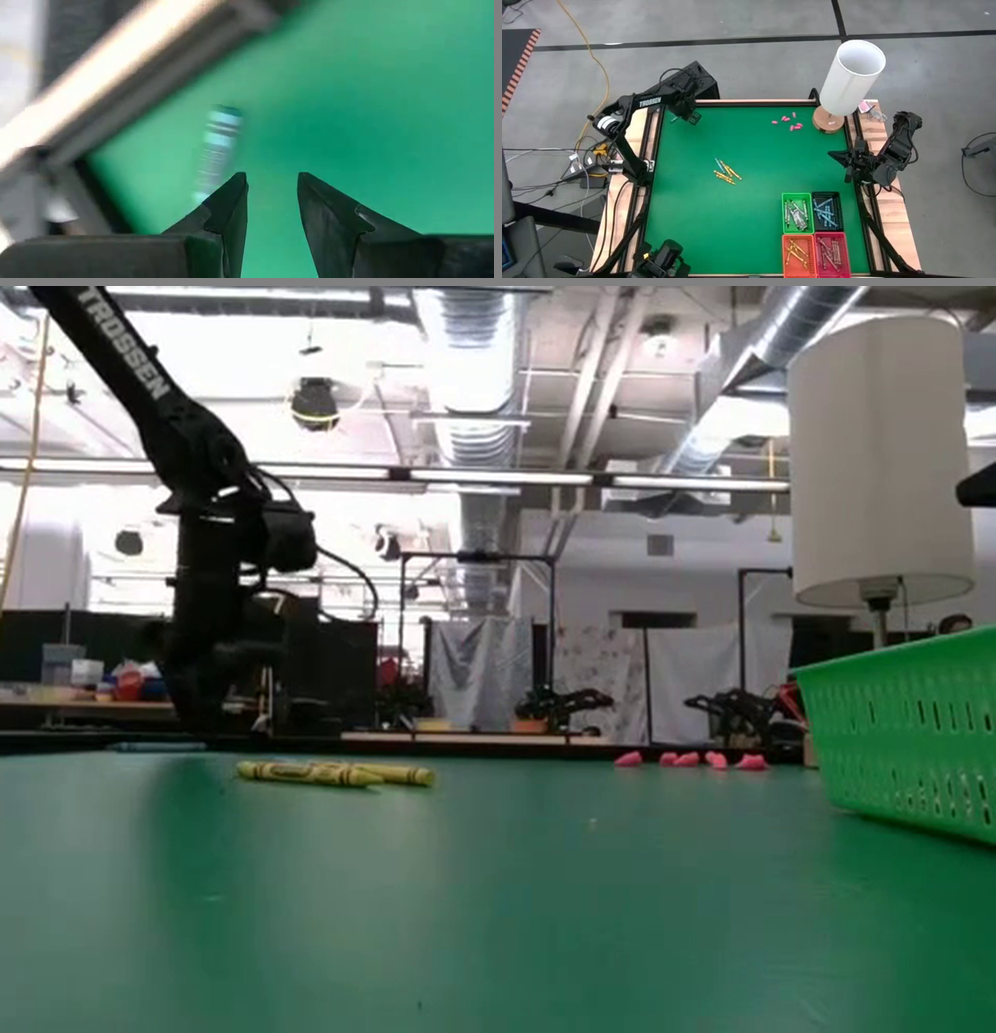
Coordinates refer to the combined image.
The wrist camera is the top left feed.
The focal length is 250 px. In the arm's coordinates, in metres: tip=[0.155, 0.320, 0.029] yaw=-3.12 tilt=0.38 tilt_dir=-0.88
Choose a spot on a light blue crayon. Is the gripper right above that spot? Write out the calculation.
Light blue crayon: at (219, 146)
Spot straight below the gripper: (280, 173)
Error right in the image: about -0.035 m
Error up in the image: about 0.014 m
Image right, in the arm's axes = (cos(yaw), sin(yaw)) = (cos(-3.12), sin(-3.12)) = (-1.000, -0.022)
Image up, in the arm's axes = (-sin(yaw), cos(yaw)) = (0.022, -1.000)
Move = error right * image right + error up * image up = -0.035 * (-1.000, -0.022) + 0.014 * (0.022, -1.000) = (0.035, -0.013) m
Target = tip + move = (0.155, 0.320) + (0.035, -0.013) = (0.190, 0.307) m
Distance to move = sqrt(0.035^2 + (-0.013)^2) = 0.037 m
Lined up (within 0.02 m)? 0.037 >= 0.02, so no
